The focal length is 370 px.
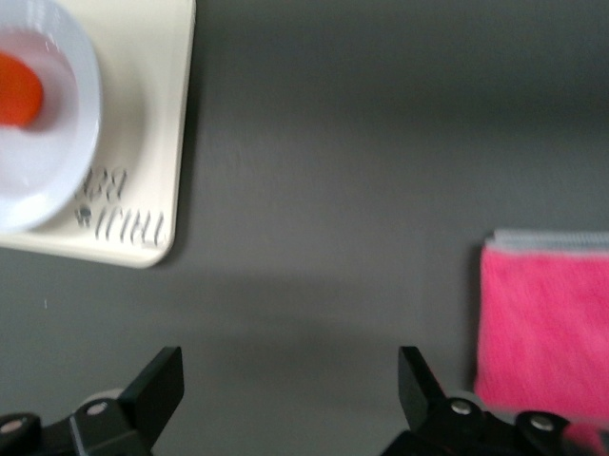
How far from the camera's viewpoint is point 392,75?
0.934 ft

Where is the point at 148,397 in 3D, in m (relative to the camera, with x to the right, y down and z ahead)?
(-0.053, 0.057, 0.123)

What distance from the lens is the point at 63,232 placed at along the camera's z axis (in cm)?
36.5

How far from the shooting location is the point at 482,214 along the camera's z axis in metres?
0.27

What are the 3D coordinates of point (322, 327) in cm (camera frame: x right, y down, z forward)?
(1.2, 8.0, 30.0)

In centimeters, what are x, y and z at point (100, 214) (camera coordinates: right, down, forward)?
(-20.0, -1.5, 35.4)

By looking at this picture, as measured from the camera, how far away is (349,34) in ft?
0.96

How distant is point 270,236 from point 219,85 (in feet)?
0.46

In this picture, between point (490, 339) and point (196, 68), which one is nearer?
point (490, 339)

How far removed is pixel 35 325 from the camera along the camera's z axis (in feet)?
1.24

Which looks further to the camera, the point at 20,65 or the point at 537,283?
the point at 20,65

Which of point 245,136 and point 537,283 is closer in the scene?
point 537,283

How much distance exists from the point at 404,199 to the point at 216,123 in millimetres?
175

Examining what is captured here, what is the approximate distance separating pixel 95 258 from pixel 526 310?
37.2cm

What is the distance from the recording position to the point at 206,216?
0.33 m

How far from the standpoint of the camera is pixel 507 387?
25.0 centimetres

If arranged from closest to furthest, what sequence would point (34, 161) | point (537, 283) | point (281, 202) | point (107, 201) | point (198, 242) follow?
point (537, 283)
point (281, 202)
point (198, 242)
point (107, 201)
point (34, 161)

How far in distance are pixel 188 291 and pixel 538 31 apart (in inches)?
13.48

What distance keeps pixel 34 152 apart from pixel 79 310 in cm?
16.9

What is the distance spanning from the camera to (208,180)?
32.6cm

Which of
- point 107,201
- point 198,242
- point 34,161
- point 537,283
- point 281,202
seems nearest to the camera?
point 537,283

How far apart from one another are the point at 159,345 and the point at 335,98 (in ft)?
0.89

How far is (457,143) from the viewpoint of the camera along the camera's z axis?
27.3cm
